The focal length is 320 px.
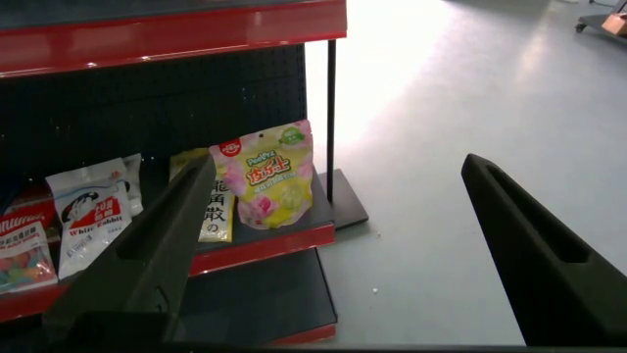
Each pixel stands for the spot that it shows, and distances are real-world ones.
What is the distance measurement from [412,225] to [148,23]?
1250 millimetres

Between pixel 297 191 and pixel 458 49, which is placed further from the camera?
pixel 458 49

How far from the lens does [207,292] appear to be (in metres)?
0.974

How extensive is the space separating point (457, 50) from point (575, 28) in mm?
1138

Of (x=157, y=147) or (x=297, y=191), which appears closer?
(x=297, y=191)

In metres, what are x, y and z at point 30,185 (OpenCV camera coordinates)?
(-0.649, 0.012, 0.727)

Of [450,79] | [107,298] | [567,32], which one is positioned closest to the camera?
[107,298]

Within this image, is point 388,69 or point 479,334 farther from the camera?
point 388,69

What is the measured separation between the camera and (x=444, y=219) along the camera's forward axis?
1.388 metres

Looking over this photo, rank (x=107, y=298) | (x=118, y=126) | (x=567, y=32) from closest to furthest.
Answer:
(x=107, y=298) → (x=118, y=126) → (x=567, y=32)

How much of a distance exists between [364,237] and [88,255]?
0.963 m

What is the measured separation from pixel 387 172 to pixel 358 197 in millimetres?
224

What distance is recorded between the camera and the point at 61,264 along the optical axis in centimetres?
58.1

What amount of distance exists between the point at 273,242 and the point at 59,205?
42.8 cm

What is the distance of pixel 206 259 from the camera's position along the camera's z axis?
24.29 inches

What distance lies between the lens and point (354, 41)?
7.787ft

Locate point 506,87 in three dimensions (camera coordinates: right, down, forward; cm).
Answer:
(120.5, -58.5, 203.2)

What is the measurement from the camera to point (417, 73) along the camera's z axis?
2.104 metres

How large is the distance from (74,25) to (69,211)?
1.513 ft

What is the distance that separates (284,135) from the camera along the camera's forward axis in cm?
54.6

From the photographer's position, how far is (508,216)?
96 millimetres

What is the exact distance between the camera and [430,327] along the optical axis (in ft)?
3.668

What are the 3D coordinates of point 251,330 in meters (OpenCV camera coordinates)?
(-0.182, 0.428, 0.913)
